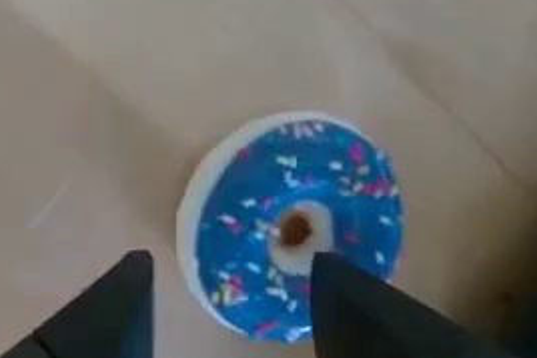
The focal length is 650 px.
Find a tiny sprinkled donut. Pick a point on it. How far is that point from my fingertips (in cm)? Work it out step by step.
Where the fingertips would meet: pixel (246, 282), depth ≈ 10.9 cm
Tiny sprinkled donut: pixel (293, 199), depth ≈ 12.9 cm
Forward = object depth - fingertip depth = 12.9 - 10.9 = 2.0 cm
Right of the fingertips ≈ 1.1 cm
Down from the fingertips ≈ -1.3 cm
Distance = √(forward² + right² + down²) = √(2.0² + 1.1² + (-1.3)²) = 2.6 cm
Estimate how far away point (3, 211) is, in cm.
14.1
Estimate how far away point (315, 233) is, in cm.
13.5
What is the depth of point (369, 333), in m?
0.09
